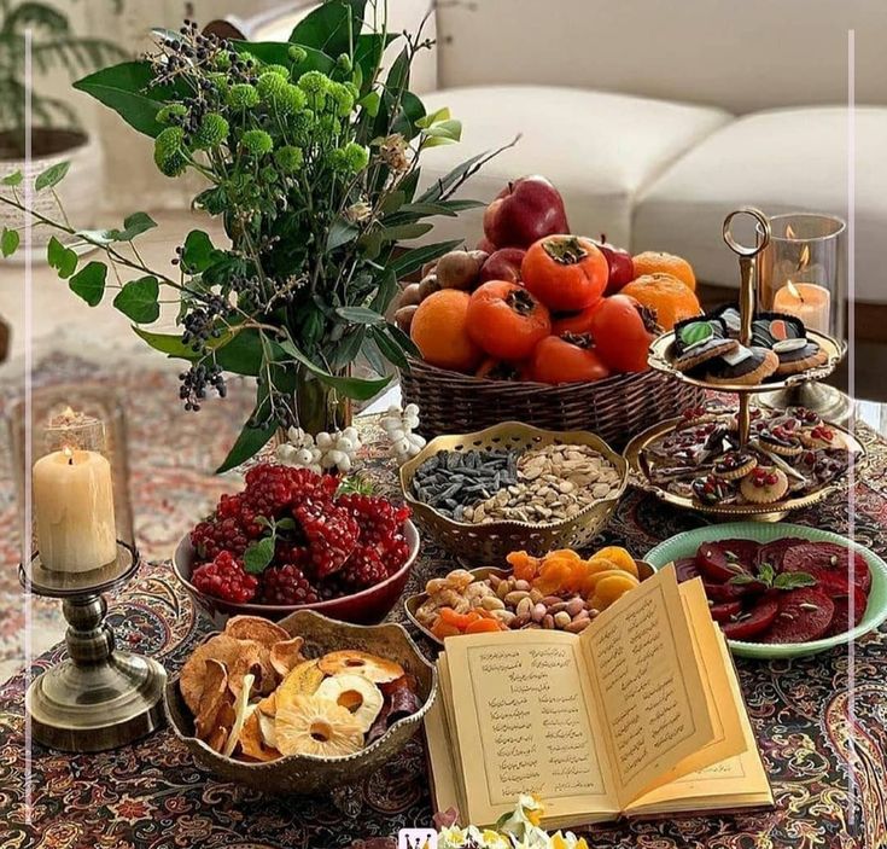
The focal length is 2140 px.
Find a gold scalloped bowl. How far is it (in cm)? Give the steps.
Position in the image: (313, 765)
Edge pixels: (204, 767), (426, 661)
Apparent span = √((426 - 204)² + (767 - 661)²) = 246 px
Real span ≈ 17.4 cm
Distance from the camera = focal length · real span / apparent span = 2140 · 17.4 / 246 = 151.4 cm
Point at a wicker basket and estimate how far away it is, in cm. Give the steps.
Position in the image: (546, 403)
Edge pixels: (403, 399), (700, 403)
Apparent span = √((700 - 403)² + (403 - 399)²) = 297 px
Real span ≈ 28.1 cm
Distance from the camera = focal length · real span / apparent span = 2140 · 28.1 / 297 = 202.5 cm
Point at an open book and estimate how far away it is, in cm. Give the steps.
Position in the image: (596, 716)
Edge pixels: (427, 733), (741, 702)
Apparent span = √((741 - 427)² + (733 - 702)²) = 316 px
Real span ≈ 22.9 cm
Distance from the camera = focal length · real span / apparent span = 2140 · 22.9 / 316 = 155.1 cm
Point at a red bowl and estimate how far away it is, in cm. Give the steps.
Position in the image: (332, 608)
Edge pixels: (185, 588), (402, 591)
Apparent span = √((402 - 185)² + (591 - 588)²) = 217 px
Real span ≈ 17.2 cm
Distance from the camera = focal length · real span / apparent span = 2140 · 17.2 / 217 = 169.6 cm
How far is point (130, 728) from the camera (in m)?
1.64
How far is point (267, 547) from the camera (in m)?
1.67
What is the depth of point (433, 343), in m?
2.04
